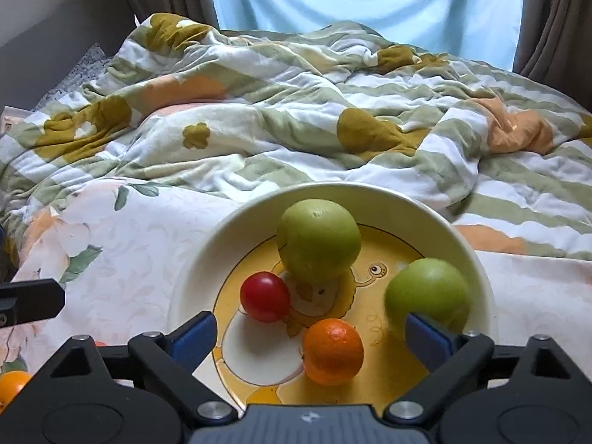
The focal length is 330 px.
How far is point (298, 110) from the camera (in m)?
0.64
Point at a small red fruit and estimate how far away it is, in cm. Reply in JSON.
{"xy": [264, 296], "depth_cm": 19.3}
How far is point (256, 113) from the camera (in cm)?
63.2
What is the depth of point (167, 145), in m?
0.63
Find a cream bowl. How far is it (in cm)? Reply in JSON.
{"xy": [454, 250], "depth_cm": 20.1}
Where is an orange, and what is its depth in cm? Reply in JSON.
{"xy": [333, 351], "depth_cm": 15.7}
